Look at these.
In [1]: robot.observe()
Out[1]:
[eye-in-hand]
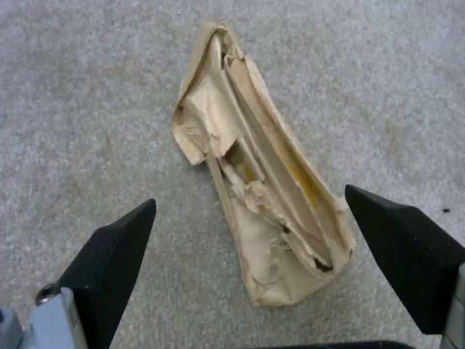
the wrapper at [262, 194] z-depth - 15.6 cm
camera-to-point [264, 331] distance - 16.1 cm
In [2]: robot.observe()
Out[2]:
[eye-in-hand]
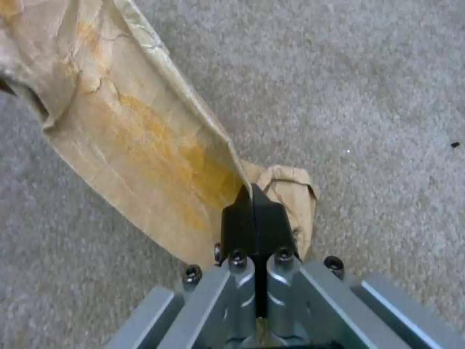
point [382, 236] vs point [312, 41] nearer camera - point [382, 236]
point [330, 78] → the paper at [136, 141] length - 15.8 cm
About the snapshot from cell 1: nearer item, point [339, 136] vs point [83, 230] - point [83, 230]
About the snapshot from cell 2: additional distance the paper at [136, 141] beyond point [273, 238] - 3.4 cm
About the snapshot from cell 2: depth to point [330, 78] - 19.9 cm
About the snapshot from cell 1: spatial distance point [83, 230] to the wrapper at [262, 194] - 12.3 cm
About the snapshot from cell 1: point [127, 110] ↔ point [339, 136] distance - 19.5 cm
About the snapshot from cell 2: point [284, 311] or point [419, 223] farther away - point [419, 223]
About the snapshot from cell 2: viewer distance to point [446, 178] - 17.0 cm
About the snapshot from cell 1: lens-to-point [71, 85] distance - 20.2 cm
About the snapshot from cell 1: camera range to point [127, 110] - 20.4 cm
